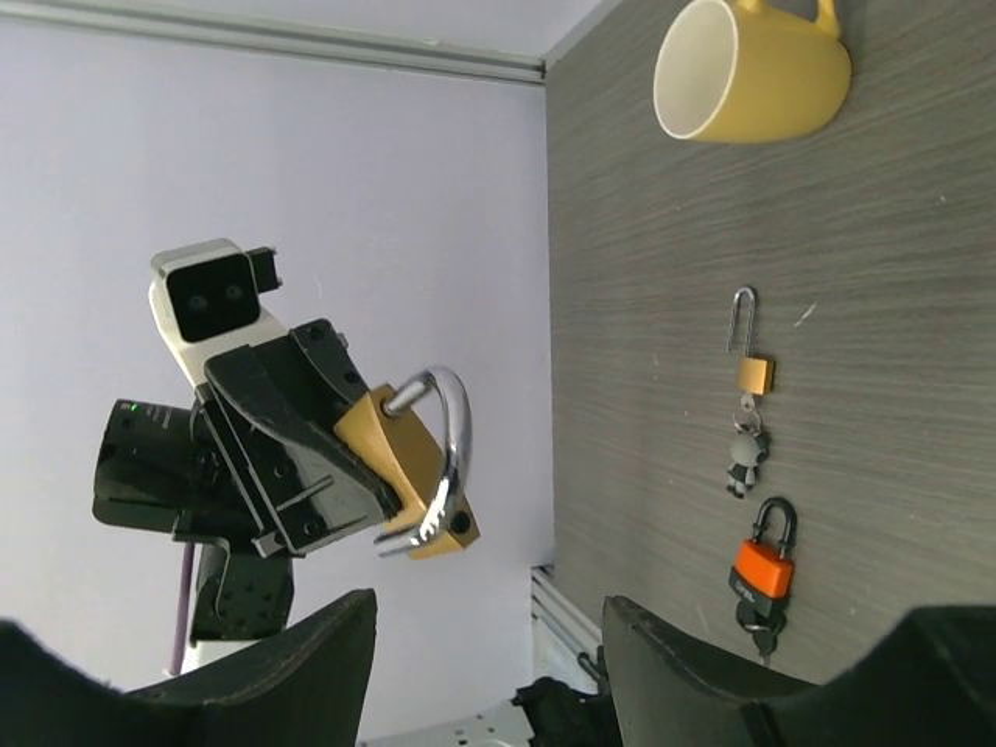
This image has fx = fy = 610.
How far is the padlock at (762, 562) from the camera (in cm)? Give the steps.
Actual size ≈ 9.1 cm
Endpoints: (754, 610), (774, 498)
Size in pixels = √((774 - 754)² + (610 - 498)²) = 114 px
Depth = focal length · actual size / size in pixels = 610 · 9.1 / 114 = 48.7 cm
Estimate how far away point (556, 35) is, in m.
0.734
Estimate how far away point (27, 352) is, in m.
0.637
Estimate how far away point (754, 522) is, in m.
0.502
